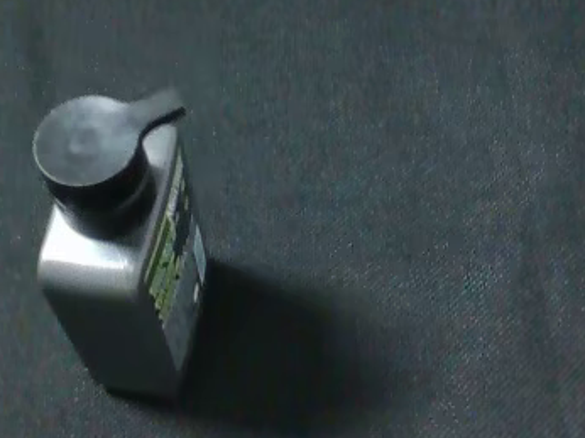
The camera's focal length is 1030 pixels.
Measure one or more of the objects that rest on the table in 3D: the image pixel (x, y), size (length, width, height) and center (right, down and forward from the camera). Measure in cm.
gray plastic bottle: [122, 266], [6.1, 3.8, 13.5], [-5.5, 1.3, 35.9] cm

